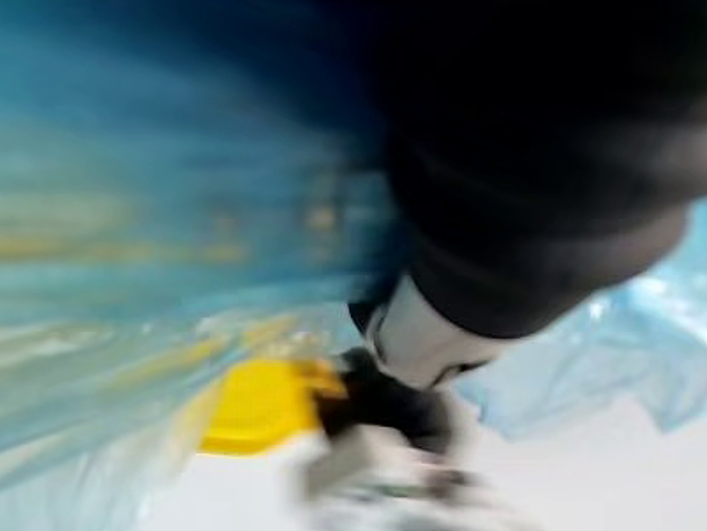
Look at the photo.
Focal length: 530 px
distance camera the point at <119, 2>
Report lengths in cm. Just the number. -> 8
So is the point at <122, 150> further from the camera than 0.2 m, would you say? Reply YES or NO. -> NO
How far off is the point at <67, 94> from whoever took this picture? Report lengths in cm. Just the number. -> 8
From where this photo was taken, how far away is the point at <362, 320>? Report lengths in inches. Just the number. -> 5
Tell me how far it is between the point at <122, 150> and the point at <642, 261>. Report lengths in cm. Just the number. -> 8
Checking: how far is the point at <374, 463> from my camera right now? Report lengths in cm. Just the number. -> 16
